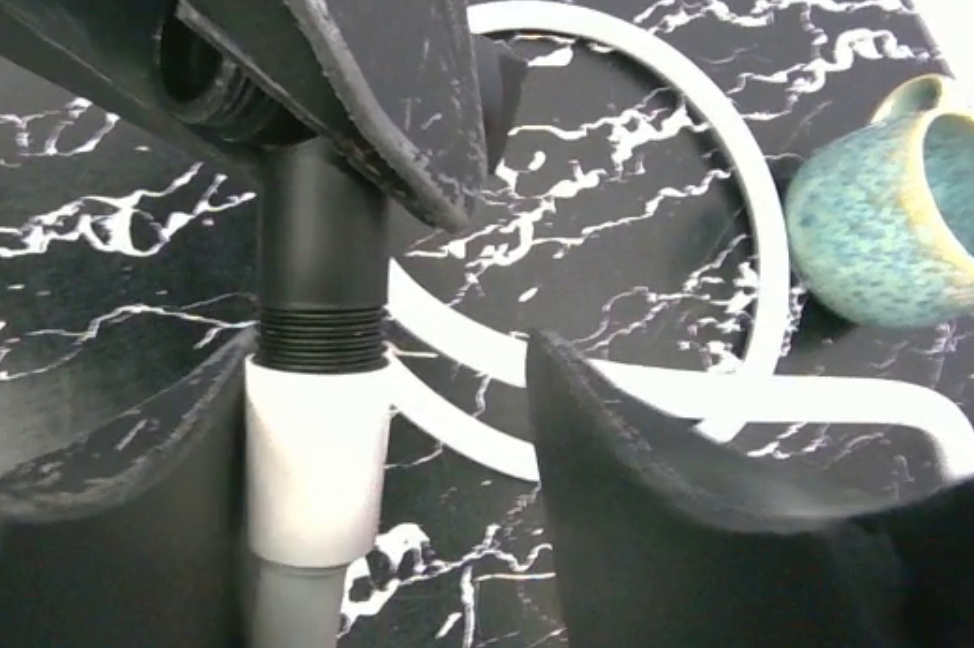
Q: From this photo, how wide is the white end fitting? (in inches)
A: Approximately 0.8 inches.
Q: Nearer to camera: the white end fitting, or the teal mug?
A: The white end fitting, by the look of it.
